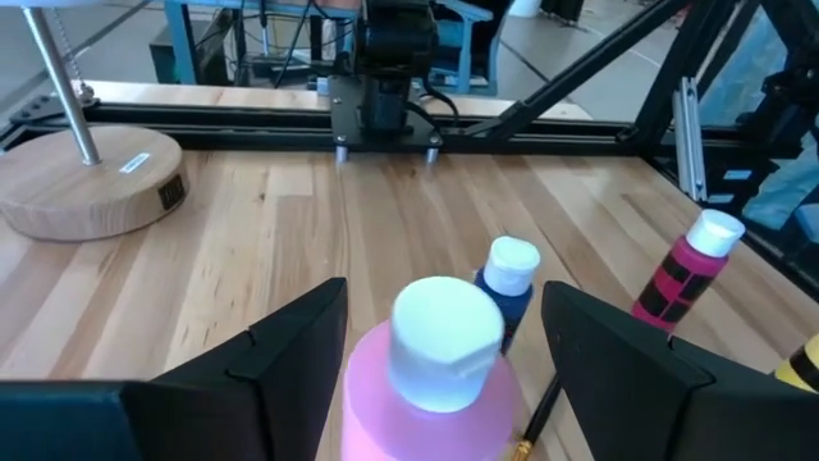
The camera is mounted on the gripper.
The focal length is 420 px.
Would the test x < width / 2 evaluate to true for the pink bottle seen at (695, 261)?
no
Suppose each object is pasted where the other one was. Is the white cap seen at (448, 320) now to the right or left of the pink bottle seen at (695, 261)?
right
